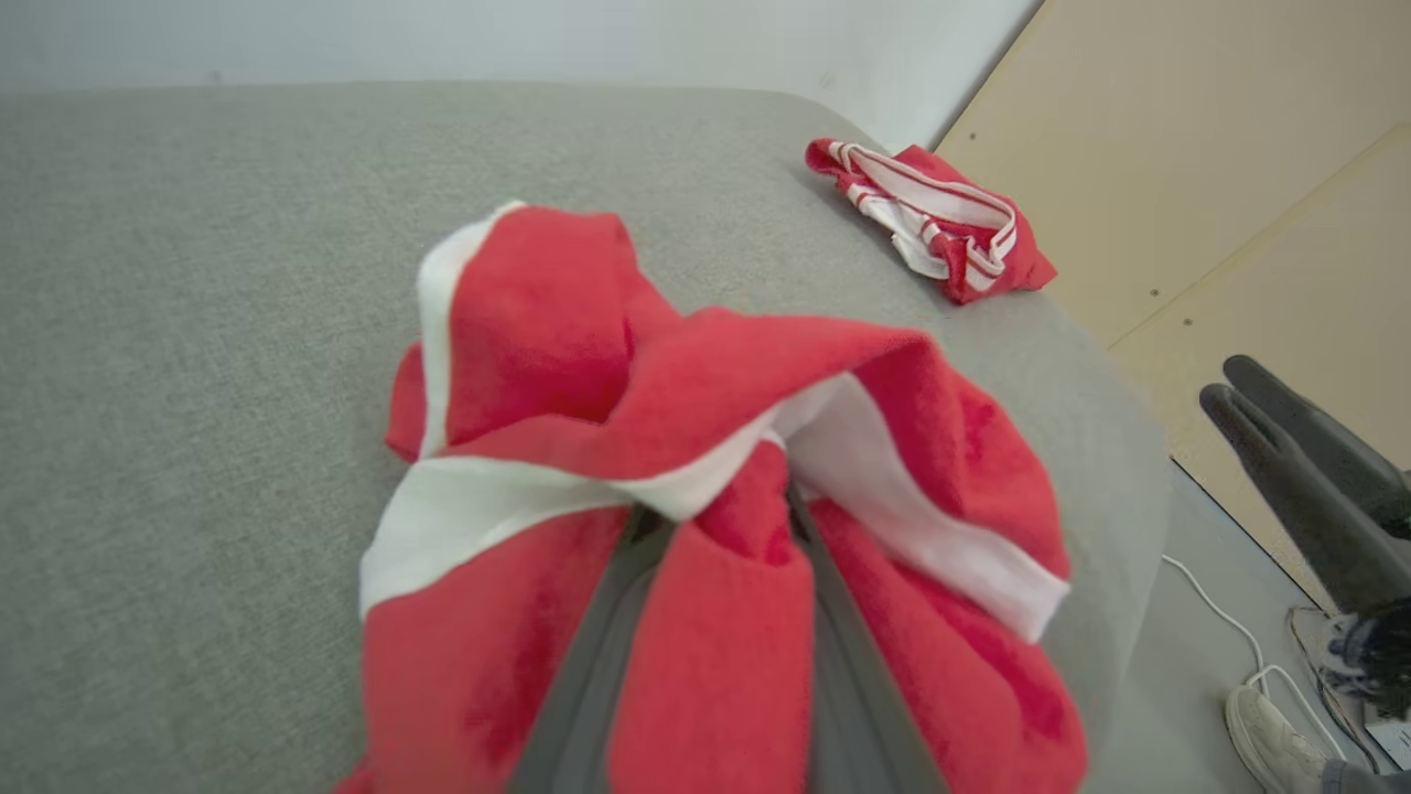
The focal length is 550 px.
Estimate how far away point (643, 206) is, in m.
0.28
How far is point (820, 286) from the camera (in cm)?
29.8
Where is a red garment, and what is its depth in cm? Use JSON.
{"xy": [962, 235], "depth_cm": 33.9}
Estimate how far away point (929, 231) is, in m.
0.34
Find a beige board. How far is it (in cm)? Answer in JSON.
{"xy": [1169, 114], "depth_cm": 88.4}
